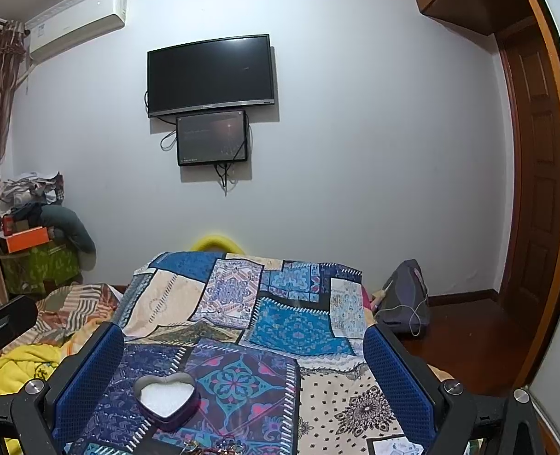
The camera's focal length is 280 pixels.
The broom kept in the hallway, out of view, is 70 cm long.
Input: Please determine how far apart the heart-shaped box at pixel (167, 400) and the point at (159, 186) are. Reply in plain English.
Output: The direct distance between the heart-shaped box at pixel (167, 400) and the point at (159, 186) works out to 1.46 m.
Input: Kindly provide the distance between the point at (141, 366) and the point at (96, 111). Reply in plain English.
Output: The distance of the point at (141, 366) from the point at (96, 111) is about 1.75 m.
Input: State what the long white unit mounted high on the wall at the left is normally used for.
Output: It is an air conditioner, normally used to cool or heat a room.
Input: I'd like the distance from the camera to the heart-shaped box at pixel (167, 400). Reply in plain English.
Output: The distance from the camera to the heart-shaped box at pixel (167, 400) is 0.34 m.
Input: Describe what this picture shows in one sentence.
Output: A gripper with blue-padded fingers reaches over a patchwork-patterned cloth with a heart-shaped container on it, in a room with a screen mounted on a pale wall.
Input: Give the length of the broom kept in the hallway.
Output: The broom is 70 cm long.
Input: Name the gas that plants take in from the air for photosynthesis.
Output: Carbon dioxide
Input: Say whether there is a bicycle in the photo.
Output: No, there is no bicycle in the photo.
Input: What's the camera depth reading for the point at (459, 298)? Reply in plain English.
Output: From where the picture was taken, the point at (459, 298) is about 1.77 m away.
